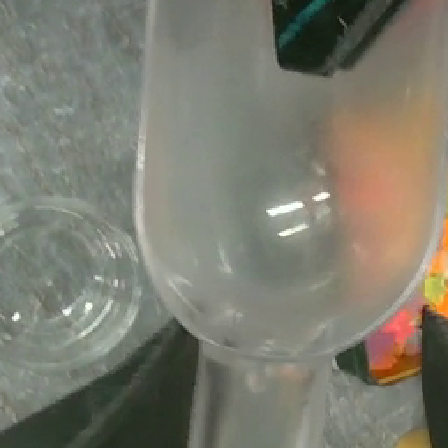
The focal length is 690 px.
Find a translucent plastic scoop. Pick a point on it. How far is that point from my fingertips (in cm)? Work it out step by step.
Where the fingertips would meet: at (310, 333), depth ≈ 14.9 cm
Translucent plastic scoop: at (290, 189), depth ≈ 14.7 cm
Ahead = object depth - fingertip depth = 14.7 - 14.9 = -0.2 cm
Right of the fingertips ≈ -0.4 cm
Down from the fingertips ≈ -3.1 cm
Distance = √(ahead² + right² + down²) = √((-0.2)² + (-0.4)² + (-3.1)²) = 3.1 cm
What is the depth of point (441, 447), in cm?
12.0
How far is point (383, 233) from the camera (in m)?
0.137
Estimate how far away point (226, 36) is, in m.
0.143
